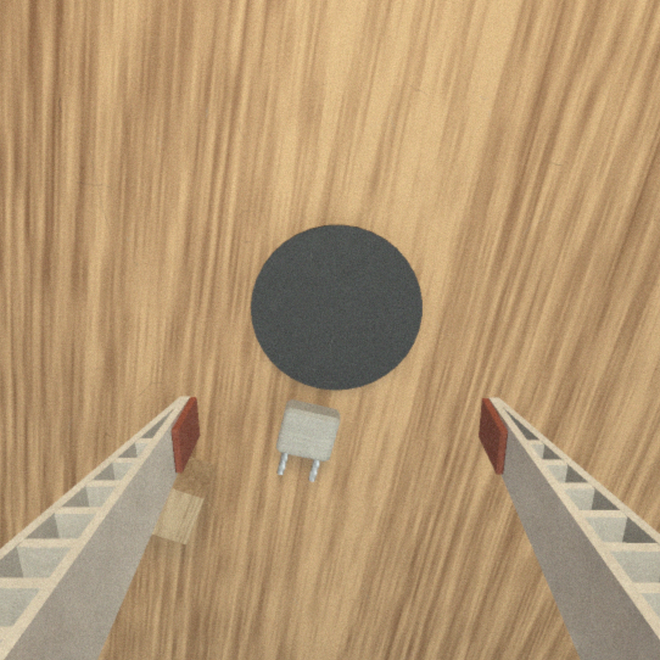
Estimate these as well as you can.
What's the distance from my viewpoint to the surface at (x=361, y=28)? No need to be exact.
The estimated depth of the surface at (x=361, y=28) from the camera is 25 centimetres.

Give me the range from the camera to the charger at (x=307, y=434). No need to be exact.
From where the picture was taken, the charger at (x=307, y=434) is about 30 centimetres away.

The block at (x=184, y=502): more than 20 centimetres from the lens or not? (Y/N)
Y

